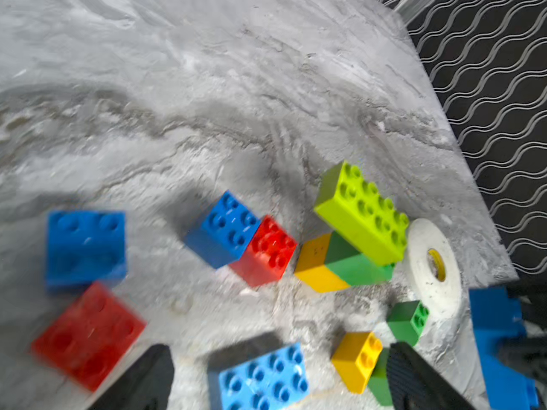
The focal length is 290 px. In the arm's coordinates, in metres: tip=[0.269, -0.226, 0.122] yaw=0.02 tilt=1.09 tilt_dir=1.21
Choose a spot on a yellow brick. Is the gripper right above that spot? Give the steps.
Yellow brick: at (316, 263)
Spot straight below the gripper: (177, 364)
Offset right in the image ≈ 0.090 m
Offset up in the image ≈ 0.067 m
Image right, in the arm's axes = (cos(yaw), sin(yaw)) = (cos(0.02), sin(0.02)) = (1.000, 0.020)
Image up, in the arm's axes = (-sin(yaw), cos(yaw)) = (-0.020, 1.000)
Move = offset right × image right + offset up × image up = 0.090 × (1.000, 0.020) + 0.067 × (-0.020, 1.000) = (0.089, 0.069) m
Target = tip + move = (0.269, -0.226) + (0.089, 0.069) = (0.358, -0.157) m
Distance to move = √(0.089² + 0.069²) = 0.113 m
Lined up (within 0.02 m)? 0.113 ≥ 0.02, so no
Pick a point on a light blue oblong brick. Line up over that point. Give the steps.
Light blue oblong brick: at (260, 386)
Spot straight below the gripper: (177, 364)
Offset right in the image ≈ 0.049 m
Offset up in the image ≈ -0.011 m
Image right, in the arm's axes = (cos(yaw), sin(yaw)) = (cos(0.02), sin(0.02)) = (1.000, 0.020)
Image up, in the arm's axes = (-sin(yaw), cos(yaw)) = (-0.020, 1.000)
Move = offset right × image right + offset up × image up = 0.049 × (1.000, 0.020) + (-0.011) × (-0.020, 1.000) = (0.049, -0.010) m
Target = tip + move = (0.269, -0.226) + (0.049, -0.010) = (0.318, -0.236) m
Distance to move = √(0.049² + (-0.010)²) = 0.050 m
Already lined up (within 0.02 m)? 0.050 ≥ 0.02, so no
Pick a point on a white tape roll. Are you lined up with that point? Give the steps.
White tape roll: at (433, 267)
Spot straight below the gripper: (177, 364)
Offset right in the image ≈ 0.326 m
Offset up in the image ≈ 0.109 m
Image right, in the arm's axes = (cos(yaw), sin(yaw)) = (cos(0.02), sin(0.02)) = (1.000, 0.020)
Image up, in the arm's axes = (-sin(yaw), cos(yaw)) = (-0.020, 1.000)
Move = offset right × image right + offset up × image up = 0.326 × (1.000, 0.020) + 0.109 × (-0.020, 1.000) = (0.324, 0.116) m
Target = tip + move = (0.269, -0.226) + (0.324, 0.116) = (0.593, -0.110) m
Distance to move = √(0.324² + 0.116²) = 0.344 m
Lined up (within 0.02 m)? 0.344 ≥ 0.02, so no
